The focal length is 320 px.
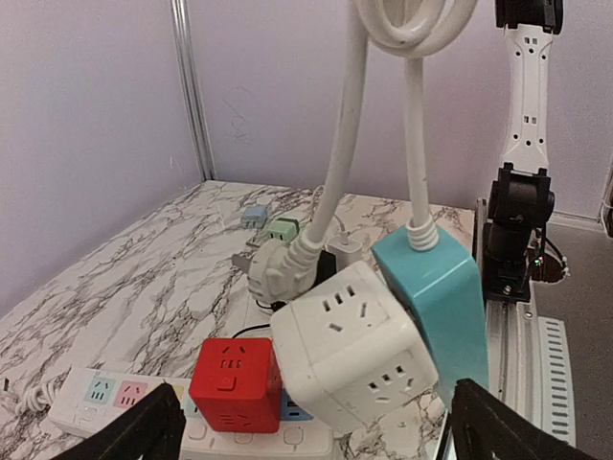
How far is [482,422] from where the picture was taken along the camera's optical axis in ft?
0.230

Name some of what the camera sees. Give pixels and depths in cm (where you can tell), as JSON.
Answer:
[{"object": "red cube", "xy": [235, 383], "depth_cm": 21.3}, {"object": "white cube", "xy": [350, 345], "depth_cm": 12.1}, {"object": "thick white cord", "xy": [335, 163]}]

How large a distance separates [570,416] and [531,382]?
5.9 cm

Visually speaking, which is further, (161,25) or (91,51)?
(161,25)

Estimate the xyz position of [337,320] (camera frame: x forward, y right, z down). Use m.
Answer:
(0.135, 0.011, 0.036)

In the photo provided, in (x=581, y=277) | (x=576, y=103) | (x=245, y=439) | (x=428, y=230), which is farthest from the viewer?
(x=576, y=103)

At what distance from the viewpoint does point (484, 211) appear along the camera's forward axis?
578 millimetres

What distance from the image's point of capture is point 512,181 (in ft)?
1.105

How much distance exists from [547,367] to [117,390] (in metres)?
0.455

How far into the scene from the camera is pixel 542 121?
0.305 m

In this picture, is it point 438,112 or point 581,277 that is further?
point 438,112

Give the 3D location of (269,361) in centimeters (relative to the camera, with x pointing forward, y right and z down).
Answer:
(23.2, -3.3, 9.5)

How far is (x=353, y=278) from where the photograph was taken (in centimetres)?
15.0

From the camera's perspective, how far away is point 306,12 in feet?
1.886

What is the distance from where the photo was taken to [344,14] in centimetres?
54.7

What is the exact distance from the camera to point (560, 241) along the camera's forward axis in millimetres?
456

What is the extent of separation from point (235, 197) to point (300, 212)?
191 mm

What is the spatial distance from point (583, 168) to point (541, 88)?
31.6cm
